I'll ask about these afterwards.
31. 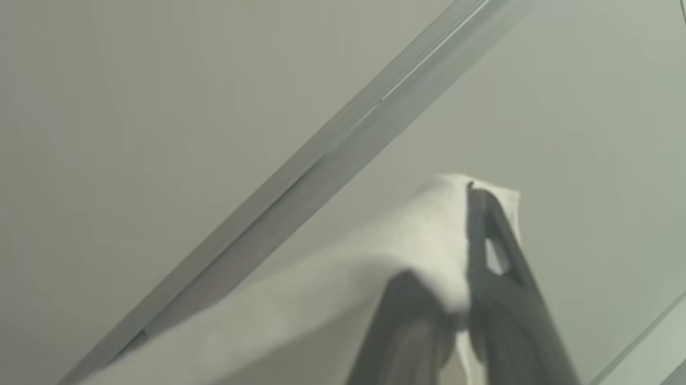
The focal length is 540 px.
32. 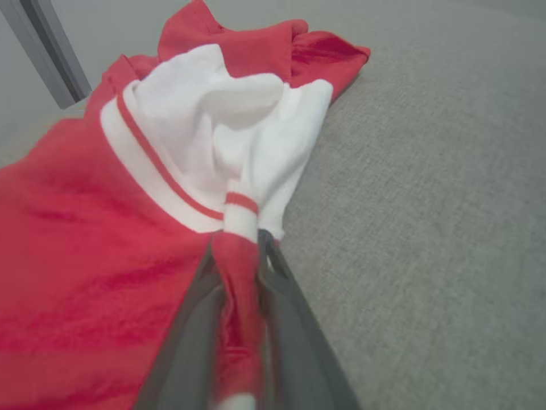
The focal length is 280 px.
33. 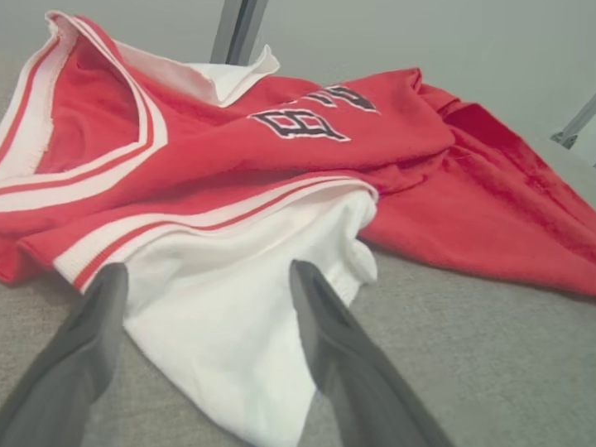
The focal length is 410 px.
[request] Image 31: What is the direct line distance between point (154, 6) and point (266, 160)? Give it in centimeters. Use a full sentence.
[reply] Taking depth into account, point (154, 6) and point (266, 160) are 18.4 cm apart.
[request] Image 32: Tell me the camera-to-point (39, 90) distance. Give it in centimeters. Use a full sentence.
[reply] The z-distance from the camera to point (39, 90) is 41.9 cm.
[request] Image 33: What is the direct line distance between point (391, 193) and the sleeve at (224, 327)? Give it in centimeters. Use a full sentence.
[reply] A straight line from point (391, 193) to the sleeve at (224, 327) would be 15.0 cm long.
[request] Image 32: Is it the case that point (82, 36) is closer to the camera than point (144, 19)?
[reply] yes
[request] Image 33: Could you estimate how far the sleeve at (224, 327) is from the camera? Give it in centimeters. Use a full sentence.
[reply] The estimated depth of the sleeve at (224, 327) from the camera is 14.1 cm.
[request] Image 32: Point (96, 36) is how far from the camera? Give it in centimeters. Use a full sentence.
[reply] The z-distance from the camera to point (96, 36) is 46.2 cm.
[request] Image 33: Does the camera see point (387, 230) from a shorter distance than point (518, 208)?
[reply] yes
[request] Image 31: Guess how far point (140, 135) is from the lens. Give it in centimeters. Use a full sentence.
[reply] Seen from the camera, point (140, 135) lies at a depth of 49.8 cm.
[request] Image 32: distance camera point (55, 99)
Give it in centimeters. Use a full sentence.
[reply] The range from the camera to point (55, 99) is 44.6 cm.
